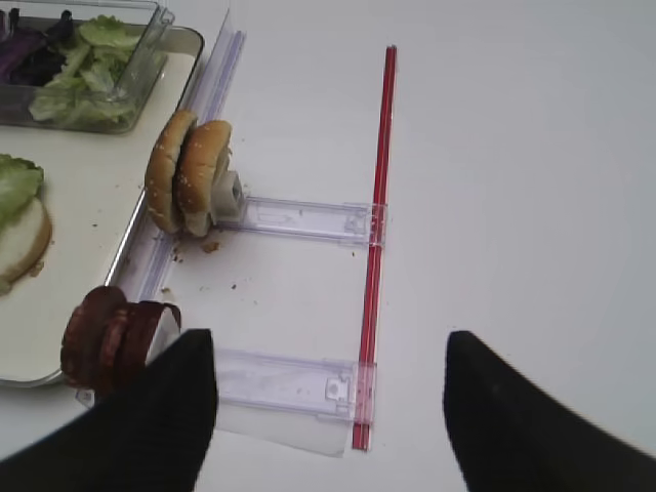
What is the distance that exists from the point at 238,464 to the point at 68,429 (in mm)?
256

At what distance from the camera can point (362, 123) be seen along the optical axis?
1.550ft

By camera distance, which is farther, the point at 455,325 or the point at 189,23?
the point at 189,23

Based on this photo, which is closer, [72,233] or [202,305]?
[202,305]

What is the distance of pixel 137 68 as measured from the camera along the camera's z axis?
463 millimetres

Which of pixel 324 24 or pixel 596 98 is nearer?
pixel 596 98

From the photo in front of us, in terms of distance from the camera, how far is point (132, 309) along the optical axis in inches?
12.13

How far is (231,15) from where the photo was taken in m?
0.56

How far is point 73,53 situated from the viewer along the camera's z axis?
48.0cm

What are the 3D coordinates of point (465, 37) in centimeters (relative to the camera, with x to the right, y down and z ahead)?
(14.7, -21.0, 54.7)

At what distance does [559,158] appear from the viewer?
1.476 ft

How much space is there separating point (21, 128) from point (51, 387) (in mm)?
257

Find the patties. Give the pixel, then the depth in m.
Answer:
(108,333), 0.292 m

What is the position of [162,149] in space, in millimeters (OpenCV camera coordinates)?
(-110, -53, 327)

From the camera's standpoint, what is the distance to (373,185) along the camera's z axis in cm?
43.1

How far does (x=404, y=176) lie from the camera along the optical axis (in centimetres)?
43.7

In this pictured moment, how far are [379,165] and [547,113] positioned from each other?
177mm

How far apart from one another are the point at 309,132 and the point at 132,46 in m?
0.20
